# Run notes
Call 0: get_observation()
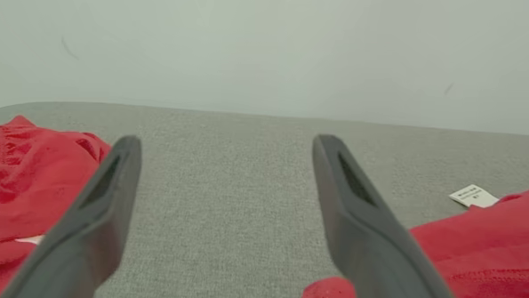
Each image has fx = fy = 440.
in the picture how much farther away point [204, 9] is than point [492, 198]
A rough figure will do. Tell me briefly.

The difference in camera distance, point [204, 9] minus point [492, 198], is 222mm.

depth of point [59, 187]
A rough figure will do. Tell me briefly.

The depth of point [59, 187] is 255mm.

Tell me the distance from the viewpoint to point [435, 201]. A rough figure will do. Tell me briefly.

The camera sees point [435, 201] at a depth of 341mm.

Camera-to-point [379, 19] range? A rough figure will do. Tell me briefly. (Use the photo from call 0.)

The image puts point [379, 19] at a depth of 581mm.

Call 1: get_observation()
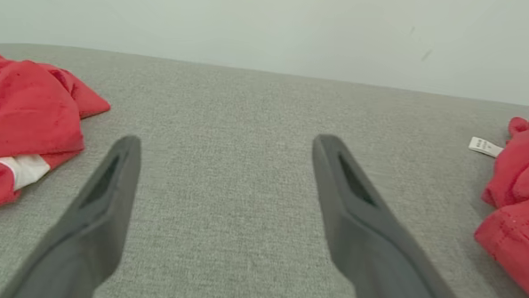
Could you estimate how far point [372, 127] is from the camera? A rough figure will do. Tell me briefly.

Point [372, 127] is at a depth of 375mm.

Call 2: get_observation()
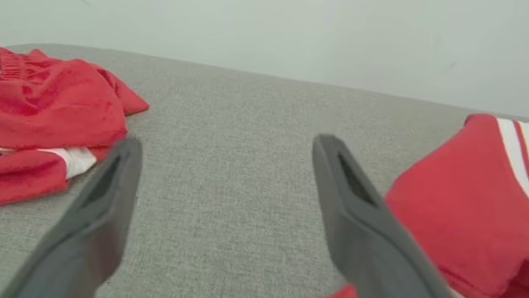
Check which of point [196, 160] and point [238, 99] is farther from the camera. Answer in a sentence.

Depth comparison of point [196, 160] and point [238, 99]: the farther is point [238, 99].

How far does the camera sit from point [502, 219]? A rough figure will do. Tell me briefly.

Point [502, 219] is at a depth of 202mm.

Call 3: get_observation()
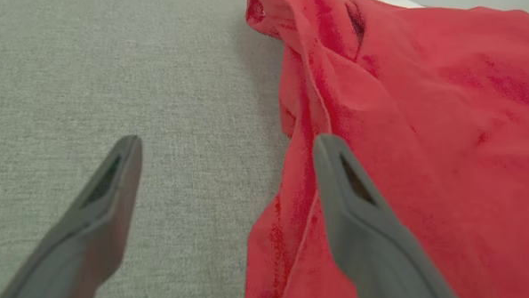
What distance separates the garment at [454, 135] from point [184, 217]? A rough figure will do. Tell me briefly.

The distance from the garment at [454, 135] to point [184, 217] is 148mm.

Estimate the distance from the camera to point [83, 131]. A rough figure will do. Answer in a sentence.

Seen from the camera, point [83, 131] lies at a depth of 200mm.

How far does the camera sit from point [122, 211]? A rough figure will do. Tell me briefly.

In camera coordinates, point [122, 211] has a depth of 91mm.

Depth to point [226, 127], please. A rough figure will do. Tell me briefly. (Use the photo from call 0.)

Measured from the camera, point [226, 127] is 430mm away.

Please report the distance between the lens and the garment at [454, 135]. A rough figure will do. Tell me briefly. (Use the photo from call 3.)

The camera is separated from the garment at [454, 135] by 240mm.

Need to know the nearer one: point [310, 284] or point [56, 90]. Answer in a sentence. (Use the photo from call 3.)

Looking at point [310, 284] and point [56, 90], what sits nearer the lens is point [310, 284].

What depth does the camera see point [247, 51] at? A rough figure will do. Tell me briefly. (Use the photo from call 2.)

Point [247, 51] sits 627mm from the camera.

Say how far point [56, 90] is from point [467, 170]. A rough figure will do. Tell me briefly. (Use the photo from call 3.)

The 3D distance between point [56, 90] and point [467, 170] comes to 218mm.

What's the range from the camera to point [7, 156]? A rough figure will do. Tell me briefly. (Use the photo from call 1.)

The camera sees point [7, 156] at a depth of 235mm.

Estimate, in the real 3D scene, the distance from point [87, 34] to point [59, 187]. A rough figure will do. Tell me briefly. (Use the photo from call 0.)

From point [87, 34] to point [59, 187] it is 386mm.

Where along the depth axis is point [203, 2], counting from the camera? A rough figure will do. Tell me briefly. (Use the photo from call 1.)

Point [203, 2] is at a depth of 574mm.

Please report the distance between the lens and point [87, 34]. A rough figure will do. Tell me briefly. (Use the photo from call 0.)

The distance between the lens and point [87, 34] is 573mm.

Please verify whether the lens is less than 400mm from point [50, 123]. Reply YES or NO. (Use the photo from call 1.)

YES.

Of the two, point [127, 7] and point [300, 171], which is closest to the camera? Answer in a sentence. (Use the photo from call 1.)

Comparing point [127, 7] with point [300, 171], the nearer to the camera is point [300, 171].

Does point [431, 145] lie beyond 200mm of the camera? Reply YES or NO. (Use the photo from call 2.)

YES.

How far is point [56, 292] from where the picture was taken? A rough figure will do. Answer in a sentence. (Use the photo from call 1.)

From where the picture was taken, point [56, 292] is about 68mm away.

